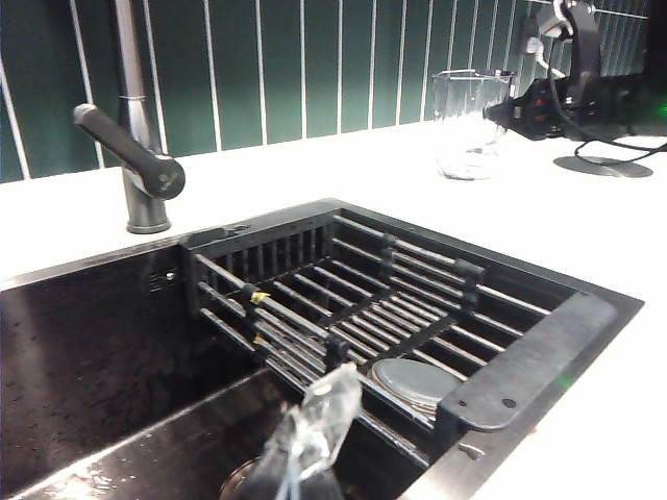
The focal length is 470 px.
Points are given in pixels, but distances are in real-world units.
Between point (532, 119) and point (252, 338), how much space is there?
0.342m

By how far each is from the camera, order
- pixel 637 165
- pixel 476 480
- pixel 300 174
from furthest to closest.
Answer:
1. pixel 637 165
2. pixel 300 174
3. pixel 476 480

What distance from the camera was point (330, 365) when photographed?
355 millimetres

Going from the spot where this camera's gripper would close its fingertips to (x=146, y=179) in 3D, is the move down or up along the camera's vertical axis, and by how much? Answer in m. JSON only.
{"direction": "up", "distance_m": 0.105}

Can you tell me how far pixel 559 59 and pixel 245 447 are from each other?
1.246 m

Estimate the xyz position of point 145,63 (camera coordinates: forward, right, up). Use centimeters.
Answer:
(55.5, -23.0, 22.0)

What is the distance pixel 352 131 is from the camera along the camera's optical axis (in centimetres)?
82.3

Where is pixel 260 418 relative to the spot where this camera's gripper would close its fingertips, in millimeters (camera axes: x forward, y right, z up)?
(448, -85, -153)

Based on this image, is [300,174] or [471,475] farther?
[300,174]

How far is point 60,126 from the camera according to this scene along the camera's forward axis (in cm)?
51.2

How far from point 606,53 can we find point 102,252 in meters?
1.593

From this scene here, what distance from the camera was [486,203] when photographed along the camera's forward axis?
0.658 metres

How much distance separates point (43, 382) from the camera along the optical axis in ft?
1.419

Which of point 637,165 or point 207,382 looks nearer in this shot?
point 207,382

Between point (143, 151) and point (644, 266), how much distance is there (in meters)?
0.498

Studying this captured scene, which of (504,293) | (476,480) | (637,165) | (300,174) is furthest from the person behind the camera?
(637,165)

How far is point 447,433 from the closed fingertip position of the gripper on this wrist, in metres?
0.206

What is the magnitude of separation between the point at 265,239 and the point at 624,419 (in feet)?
1.239

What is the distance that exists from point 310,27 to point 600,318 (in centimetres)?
56.1

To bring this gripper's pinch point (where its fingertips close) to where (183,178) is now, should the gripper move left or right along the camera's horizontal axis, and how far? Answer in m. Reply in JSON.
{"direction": "left", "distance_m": 0.148}

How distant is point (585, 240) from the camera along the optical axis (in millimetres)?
538

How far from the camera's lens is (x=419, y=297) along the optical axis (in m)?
0.531

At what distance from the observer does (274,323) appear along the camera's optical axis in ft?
1.318

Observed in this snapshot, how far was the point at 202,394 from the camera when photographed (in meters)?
0.562

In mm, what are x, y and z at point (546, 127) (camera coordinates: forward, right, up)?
(468, 201, 122)

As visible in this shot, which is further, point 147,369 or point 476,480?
point 147,369

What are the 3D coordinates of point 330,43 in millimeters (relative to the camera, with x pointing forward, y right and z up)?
(734, -18, 322)
